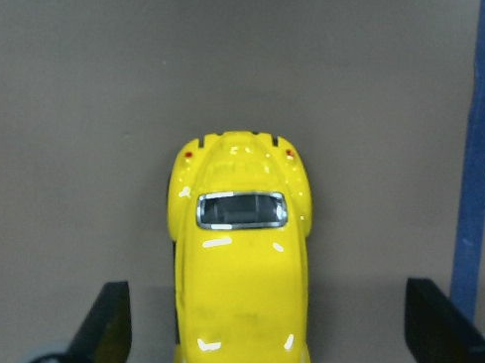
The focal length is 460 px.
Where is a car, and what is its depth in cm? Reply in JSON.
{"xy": [239, 190], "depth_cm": 13.9}
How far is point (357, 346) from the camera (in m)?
0.171
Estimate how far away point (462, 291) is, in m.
0.170
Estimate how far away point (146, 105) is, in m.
0.163
